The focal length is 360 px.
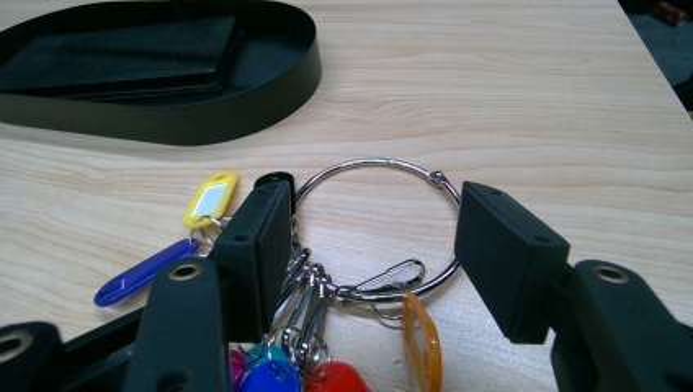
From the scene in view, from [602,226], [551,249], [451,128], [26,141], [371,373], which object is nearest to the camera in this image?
[551,249]

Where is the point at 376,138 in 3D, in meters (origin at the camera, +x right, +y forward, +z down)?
(0.019, 0.214, -0.035)

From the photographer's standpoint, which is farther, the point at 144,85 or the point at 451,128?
the point at 144,85

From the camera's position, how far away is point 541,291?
72 mm

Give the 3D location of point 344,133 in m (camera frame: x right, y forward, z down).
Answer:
(-0.001, 0.220, -0.039)

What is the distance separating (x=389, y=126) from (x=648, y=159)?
0.448 ft

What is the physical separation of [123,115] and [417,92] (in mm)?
188

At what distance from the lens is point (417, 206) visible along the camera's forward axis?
0.175 metres

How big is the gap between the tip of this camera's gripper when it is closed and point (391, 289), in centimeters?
4.5

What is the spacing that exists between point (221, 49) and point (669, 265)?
293mm

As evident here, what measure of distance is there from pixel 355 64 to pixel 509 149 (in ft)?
0.453

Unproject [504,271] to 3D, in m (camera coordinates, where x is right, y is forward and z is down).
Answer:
(0.035, 0.079, 0.017)

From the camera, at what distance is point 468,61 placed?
26.4 cm

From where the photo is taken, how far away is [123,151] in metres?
0.228

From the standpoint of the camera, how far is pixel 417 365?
0.383 ft

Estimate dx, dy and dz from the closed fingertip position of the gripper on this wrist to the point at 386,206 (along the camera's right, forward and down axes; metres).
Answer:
(0.011, 0.065, -0.001)

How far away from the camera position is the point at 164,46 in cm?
28.2

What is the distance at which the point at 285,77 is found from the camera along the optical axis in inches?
8.64

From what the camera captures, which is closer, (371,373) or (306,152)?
(371,373)

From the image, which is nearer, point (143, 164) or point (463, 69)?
point (143, 164)

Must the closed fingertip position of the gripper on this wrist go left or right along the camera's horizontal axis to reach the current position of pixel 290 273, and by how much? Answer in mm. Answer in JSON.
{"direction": "left", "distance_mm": 32}

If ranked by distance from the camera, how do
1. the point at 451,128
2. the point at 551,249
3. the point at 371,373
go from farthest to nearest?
the point at 451,128 → the point at 371,373 → the point at 551,249

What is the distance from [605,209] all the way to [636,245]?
20 millimetres

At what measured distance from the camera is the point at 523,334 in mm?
76

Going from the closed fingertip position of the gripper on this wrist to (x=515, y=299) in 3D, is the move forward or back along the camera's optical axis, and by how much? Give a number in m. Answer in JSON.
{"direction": "back", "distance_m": 0.038}

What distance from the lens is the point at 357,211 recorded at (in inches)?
6.96

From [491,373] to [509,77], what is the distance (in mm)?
198
